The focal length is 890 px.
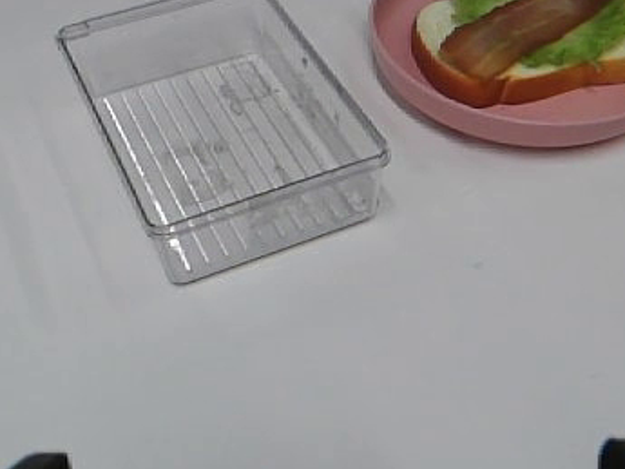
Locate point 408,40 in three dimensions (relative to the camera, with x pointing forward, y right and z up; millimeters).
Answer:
(603, 64, 129)

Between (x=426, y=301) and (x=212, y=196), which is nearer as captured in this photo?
(x=426, y=301)

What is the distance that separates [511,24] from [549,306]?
0.202 metres

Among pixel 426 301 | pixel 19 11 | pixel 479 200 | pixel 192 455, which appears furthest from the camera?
pixel 19 11

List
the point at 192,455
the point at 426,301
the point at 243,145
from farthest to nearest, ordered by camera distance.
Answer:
1. the point at 243,145
2. the point at 426,301
3. the point at 192,455

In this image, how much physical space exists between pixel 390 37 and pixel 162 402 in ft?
0.990

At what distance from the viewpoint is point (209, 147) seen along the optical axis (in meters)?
0.545

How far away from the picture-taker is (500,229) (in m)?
0.493

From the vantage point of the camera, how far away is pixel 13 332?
45.1 centimetres

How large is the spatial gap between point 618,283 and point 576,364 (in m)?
0.060

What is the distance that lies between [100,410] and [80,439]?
0.054ft

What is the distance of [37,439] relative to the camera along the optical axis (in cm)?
40.9

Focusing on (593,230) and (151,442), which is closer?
(151,442)

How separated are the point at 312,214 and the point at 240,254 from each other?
0.144ft

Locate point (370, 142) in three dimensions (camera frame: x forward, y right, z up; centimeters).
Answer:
(48.3, 3.1, 5.0)

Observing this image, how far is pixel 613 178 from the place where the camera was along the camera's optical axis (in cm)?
51.8

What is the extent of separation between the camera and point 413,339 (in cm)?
44.3

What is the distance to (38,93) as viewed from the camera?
584mm

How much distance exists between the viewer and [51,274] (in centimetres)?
47.7

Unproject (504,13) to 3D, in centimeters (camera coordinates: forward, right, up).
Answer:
(57.6, 12.2, 14.0)

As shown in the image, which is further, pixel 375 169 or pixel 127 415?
pixel 375 169

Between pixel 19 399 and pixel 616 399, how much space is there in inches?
11.08

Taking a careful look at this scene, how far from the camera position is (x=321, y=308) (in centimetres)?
45.8
